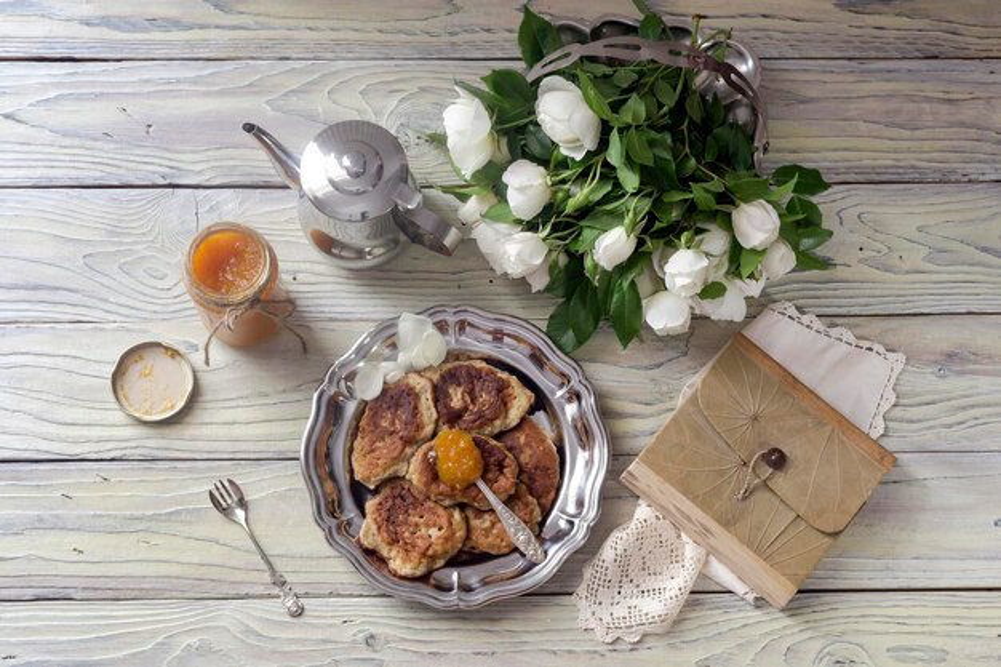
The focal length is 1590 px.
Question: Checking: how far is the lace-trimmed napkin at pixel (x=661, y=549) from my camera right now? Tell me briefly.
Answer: Maybe 1.30 meters.

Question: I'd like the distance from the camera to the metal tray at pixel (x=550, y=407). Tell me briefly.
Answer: 1.32 meters or so.

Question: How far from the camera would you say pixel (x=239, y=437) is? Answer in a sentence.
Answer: It's about 1.31 meters away.

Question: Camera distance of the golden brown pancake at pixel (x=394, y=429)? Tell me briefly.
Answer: About 1.28 meters from the camera.

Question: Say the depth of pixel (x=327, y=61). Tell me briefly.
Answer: About 1.36 meters.

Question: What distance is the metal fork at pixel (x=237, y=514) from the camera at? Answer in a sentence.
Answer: It's about 1.29 meters away.

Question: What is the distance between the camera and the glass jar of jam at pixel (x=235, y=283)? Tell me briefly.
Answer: Close to 1.26 meters.

